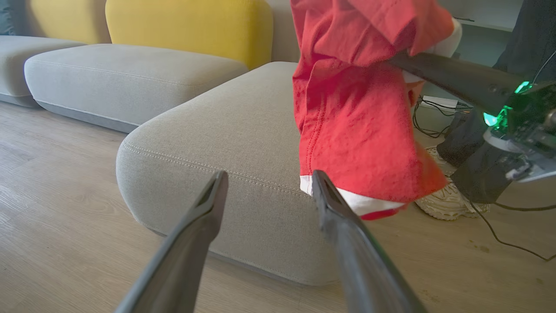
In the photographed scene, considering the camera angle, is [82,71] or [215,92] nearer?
[215,92]

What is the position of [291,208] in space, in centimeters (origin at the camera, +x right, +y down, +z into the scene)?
(2.6, 10.0, 36.4)

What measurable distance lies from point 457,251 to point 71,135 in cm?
168.1

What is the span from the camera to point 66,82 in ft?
3.11

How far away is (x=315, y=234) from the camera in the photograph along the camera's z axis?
0.37 m

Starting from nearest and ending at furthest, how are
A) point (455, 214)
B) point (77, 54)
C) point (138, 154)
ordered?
point (138, 154) < point (455, 214) < point (77, 54)

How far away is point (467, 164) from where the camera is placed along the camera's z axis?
70.0cm

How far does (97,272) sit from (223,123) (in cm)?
51.0

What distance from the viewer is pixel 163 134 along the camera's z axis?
45.7 cm

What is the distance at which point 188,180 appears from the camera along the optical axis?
0.41m

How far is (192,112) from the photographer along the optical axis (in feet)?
1.72

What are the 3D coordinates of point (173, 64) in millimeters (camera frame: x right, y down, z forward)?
(-452, -372, 925)

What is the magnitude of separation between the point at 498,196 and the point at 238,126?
856 millimetres

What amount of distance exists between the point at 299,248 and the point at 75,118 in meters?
1.31

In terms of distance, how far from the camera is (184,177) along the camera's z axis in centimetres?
41.1

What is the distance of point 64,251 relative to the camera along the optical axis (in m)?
0.56

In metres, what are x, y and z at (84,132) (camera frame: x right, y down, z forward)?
(-0.968, -0.086, 1.049)

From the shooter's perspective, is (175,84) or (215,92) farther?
(175,84)

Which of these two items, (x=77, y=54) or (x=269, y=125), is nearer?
(x=269, y=125)

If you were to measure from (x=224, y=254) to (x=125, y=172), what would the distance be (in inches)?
11.21

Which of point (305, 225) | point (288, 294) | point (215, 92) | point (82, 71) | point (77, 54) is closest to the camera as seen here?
point (305, 225)

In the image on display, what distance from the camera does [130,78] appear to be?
841 mm

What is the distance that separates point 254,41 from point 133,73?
620 millimetres
